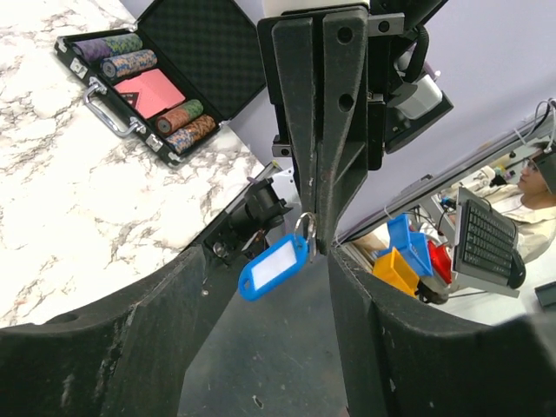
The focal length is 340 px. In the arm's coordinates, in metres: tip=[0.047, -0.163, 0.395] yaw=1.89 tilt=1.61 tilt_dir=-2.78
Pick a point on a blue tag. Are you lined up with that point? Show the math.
Blue tag: pixel (284, 258)
Where the gripper would land, going straight down: (23, 412)
Gap right in the picture ≈ 0.017 m
Gap up in the picture ≈ 0.009 m
Picture right, in the arm's axes = (cos(yaw), sin(yaw)) = (cos(1.89), sin(1.89)) = (-0.314, 0.949)
Picture up, in the arm's axes = (-sin(yaw), cos(yaw)) = (-0.949, -0.314)
Move = gap right · picture right + gap up · picture up = 0.017 · (-0.314, 0.949) + 0.009 · (-0.949, -0.314) = (-0.014, 0.013) m
Target = tip + move = (0.047, -0.163) + (-0.014, 0.013) = (0.033, -0.150) m
Distance to move = √((-0.014)² + 0.013²) = 0.019 m
Lined up (within 0.02 m)? 0.019 < 0.02, so yes
